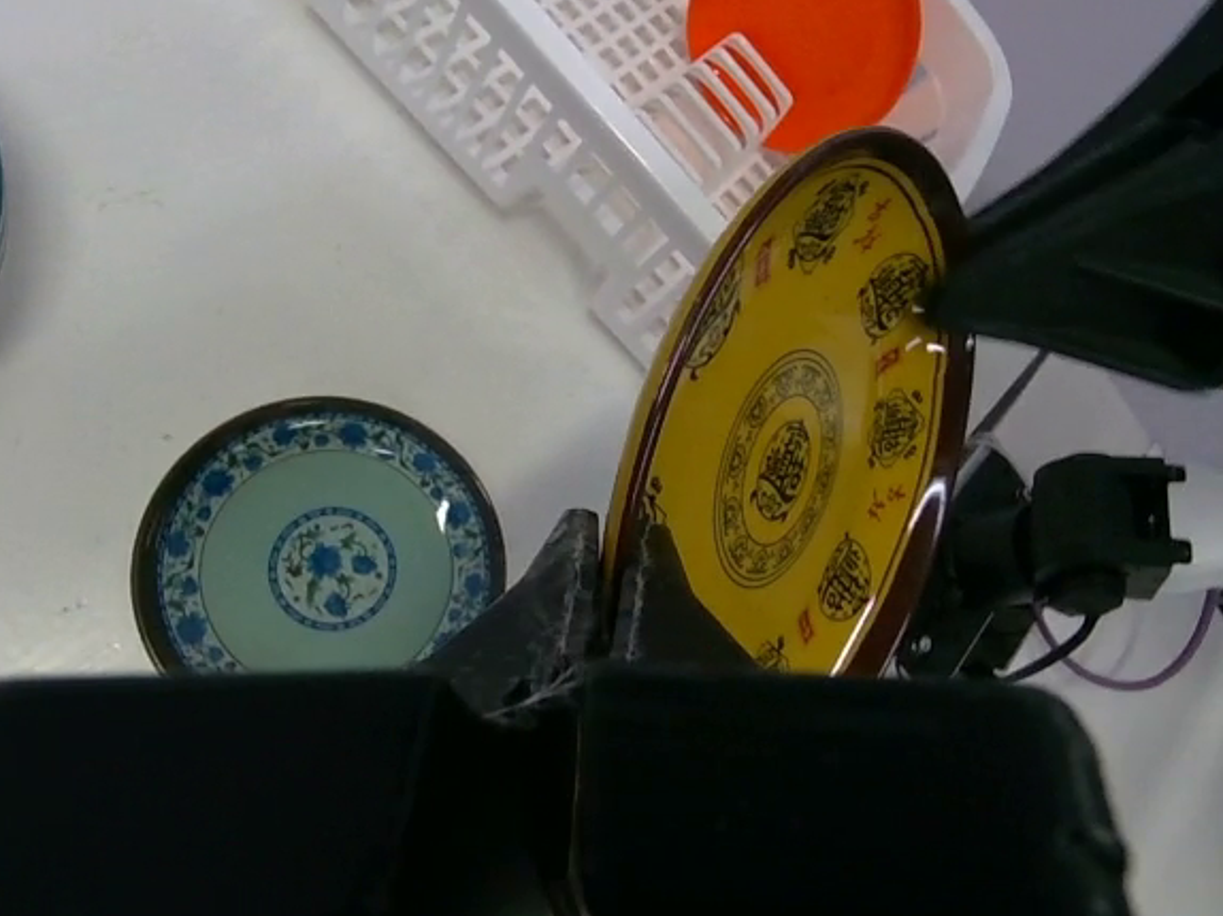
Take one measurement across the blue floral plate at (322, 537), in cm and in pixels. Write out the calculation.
True size ~ 14.6 cm
Opposite edges: (136, 537), (498, 532)
Apparent size = sqrt((498 - 136)**2 + (537 - 532)**2) = 362 px
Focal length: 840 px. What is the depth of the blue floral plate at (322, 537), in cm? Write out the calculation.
Depth = focal length * true size / apparent size = 840 * 14.6 / 362 = 33.9 cm
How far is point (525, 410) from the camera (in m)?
0.445
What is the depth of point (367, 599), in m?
0.364
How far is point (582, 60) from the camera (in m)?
0.341
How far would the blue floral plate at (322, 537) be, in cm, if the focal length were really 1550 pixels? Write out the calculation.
Depth = focal length * true size / apparent size = 1550 * 14.6 / 362 = 62.5 cm
